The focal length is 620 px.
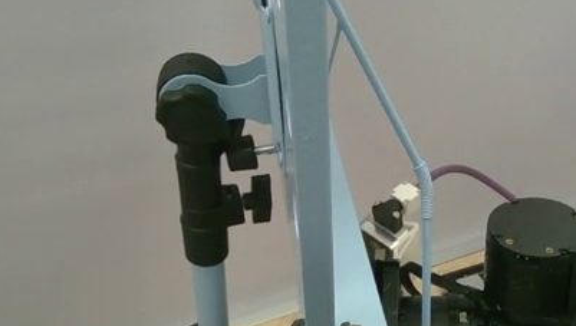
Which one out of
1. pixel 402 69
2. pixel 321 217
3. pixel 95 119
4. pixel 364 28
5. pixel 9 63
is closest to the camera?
pixel 321 217

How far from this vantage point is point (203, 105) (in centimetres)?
35.8

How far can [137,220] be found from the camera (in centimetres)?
68.3

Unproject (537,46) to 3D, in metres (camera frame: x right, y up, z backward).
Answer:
(0.319, 0.148, -0.772)

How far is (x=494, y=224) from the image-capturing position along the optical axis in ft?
1.130

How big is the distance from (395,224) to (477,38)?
0.371 m

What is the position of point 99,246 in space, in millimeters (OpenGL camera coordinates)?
(-199, -91, -682)

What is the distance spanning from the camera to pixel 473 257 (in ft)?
2.935

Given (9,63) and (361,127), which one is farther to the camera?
(361,127)

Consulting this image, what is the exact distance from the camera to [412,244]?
0.444 meters

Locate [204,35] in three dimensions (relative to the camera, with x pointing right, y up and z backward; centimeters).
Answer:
(-7.5, 11.7, -60.1)

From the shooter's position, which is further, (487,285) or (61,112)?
(61,112)

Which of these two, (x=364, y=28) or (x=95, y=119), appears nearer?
(x=95, y=119)

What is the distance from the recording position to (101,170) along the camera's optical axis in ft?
2.081

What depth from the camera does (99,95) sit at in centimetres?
59.6

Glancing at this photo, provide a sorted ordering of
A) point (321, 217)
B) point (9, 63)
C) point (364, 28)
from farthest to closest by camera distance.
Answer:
point (364, 28)
point (9, 63)
point (321, 217)

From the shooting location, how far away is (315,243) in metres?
0.096

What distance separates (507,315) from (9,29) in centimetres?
44.5

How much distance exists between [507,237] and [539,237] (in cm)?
1.8

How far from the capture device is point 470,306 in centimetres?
38.0

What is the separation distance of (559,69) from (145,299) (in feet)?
1.999

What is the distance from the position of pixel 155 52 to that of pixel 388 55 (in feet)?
0.829

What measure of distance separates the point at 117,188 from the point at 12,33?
18.0 cm
